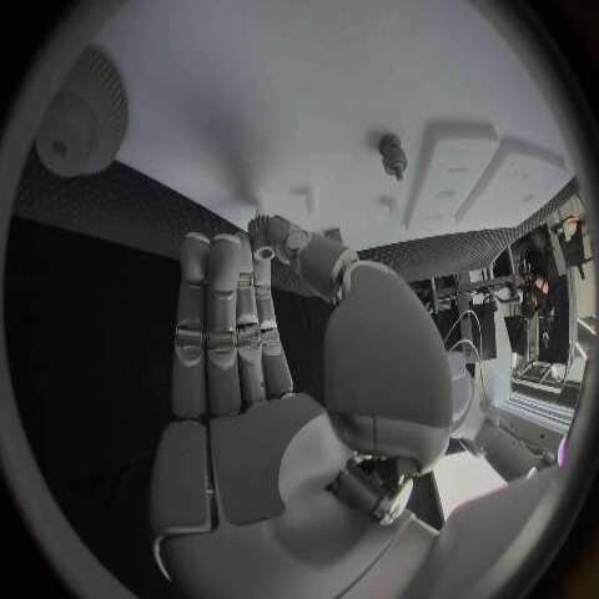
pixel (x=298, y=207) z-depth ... 0.136m.
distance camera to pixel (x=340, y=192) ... 0.119m.
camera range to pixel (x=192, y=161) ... 0.076m.
